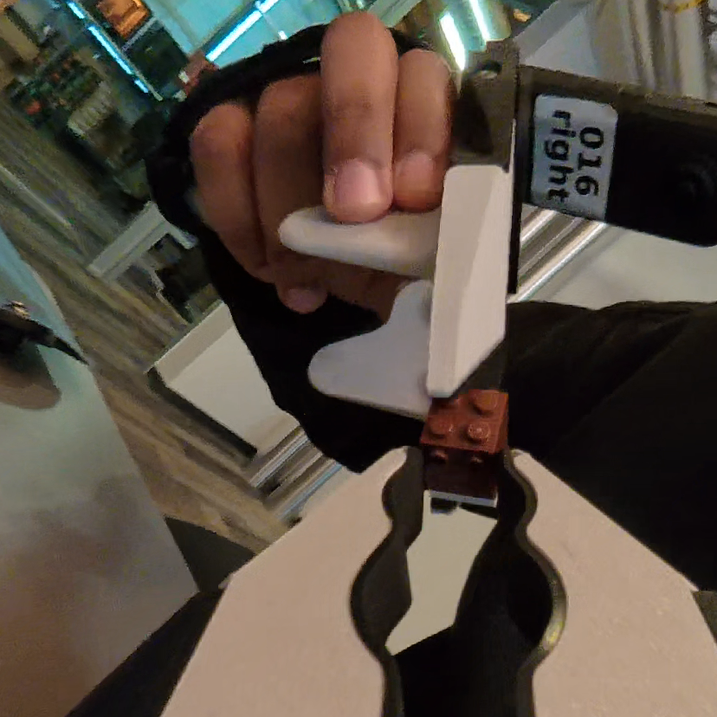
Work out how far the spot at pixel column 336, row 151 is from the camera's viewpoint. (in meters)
Its depth is about 0.210 m.

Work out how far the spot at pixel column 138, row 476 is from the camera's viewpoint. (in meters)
Its depth is about 0.394 m.

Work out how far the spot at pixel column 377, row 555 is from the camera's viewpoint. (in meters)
Its depth is about 0.097 m.

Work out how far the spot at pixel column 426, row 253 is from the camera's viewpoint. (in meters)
Its depth is about 0.177 m.

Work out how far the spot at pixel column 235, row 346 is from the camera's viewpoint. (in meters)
Its depth is about 3.296 m.

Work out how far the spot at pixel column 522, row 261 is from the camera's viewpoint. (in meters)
Its depth is about 3.330 m.

